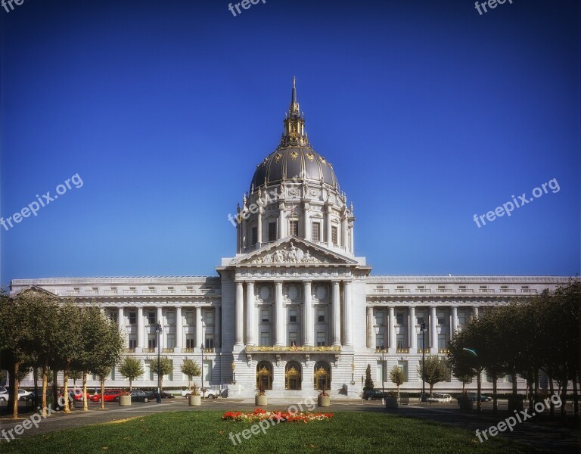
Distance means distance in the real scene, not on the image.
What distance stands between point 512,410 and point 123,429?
96.3ft

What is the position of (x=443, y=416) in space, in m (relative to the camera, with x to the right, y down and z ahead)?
(11.11, 13.75, 51.53)

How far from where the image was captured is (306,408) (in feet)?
200

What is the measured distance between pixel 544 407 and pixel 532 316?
7.28 meters

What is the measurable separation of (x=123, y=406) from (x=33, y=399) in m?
9.66

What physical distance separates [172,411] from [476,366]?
29.3 m

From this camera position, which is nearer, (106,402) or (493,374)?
(493,374)

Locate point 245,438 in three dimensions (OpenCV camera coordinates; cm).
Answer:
(-216, 1014, 3406)

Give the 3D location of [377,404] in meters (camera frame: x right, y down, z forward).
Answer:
(9.05, 18.53, 74.19)

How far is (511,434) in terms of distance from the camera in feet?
121

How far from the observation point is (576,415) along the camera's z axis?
43969 mm

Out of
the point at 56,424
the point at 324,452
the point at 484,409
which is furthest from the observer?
the point at 484,409

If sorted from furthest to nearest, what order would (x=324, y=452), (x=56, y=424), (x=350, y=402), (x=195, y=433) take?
1. (x=350, y=402)
2. (x=56, y=424)
3. (x=195, y=433)
4. (x=324, y=452)

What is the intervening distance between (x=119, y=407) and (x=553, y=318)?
39.1 meters

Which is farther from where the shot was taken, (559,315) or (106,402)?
(106,402)

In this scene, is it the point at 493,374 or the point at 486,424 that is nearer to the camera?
the point at 486,424

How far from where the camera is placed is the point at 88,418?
4900cm

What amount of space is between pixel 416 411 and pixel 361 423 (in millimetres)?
18104

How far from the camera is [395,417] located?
160ft

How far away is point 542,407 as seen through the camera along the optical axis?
5275 centimetres

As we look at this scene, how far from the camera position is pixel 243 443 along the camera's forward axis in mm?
32531

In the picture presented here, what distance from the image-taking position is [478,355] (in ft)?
214

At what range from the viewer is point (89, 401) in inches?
3095
